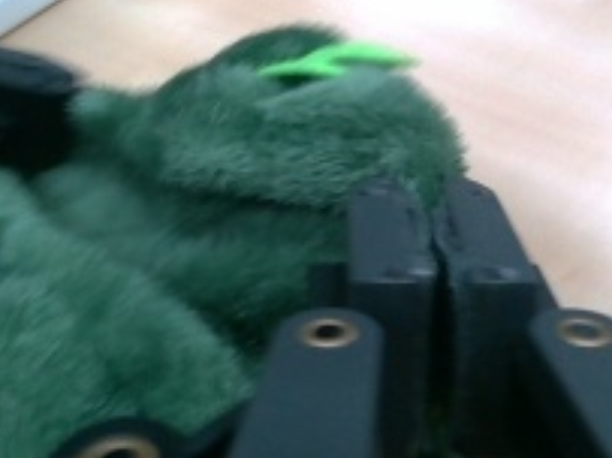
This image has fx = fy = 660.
Q: How far from pixel (37, 97) is the fur at pixel (179, 242)?
Options: 0.054 metres | 0.096 metres | 0.031 metres | 0.170 metres
A: 0.054 metres
Q: distance camera the fur at pixel (179, 242)
Options: 0.071 metres | 0.125 metres
A: 0.125 metres
Q: How far is it from pixel (571, 417) over to pixel (306, 200)?
Options: 0.030 metres | 0.064 metres
A: 0.064 metres
Q: Pixel (598, 122) or pixel (306, 200), which one's closer?
Options: pixel (306, 200) | pixel (598, 122)
A: pixel (306, 200)
Q: distance from pixel (598, 122) to pixel (465, 384)?
Options: 0.129 metres | 0.209 metres
A: 0.209 metres
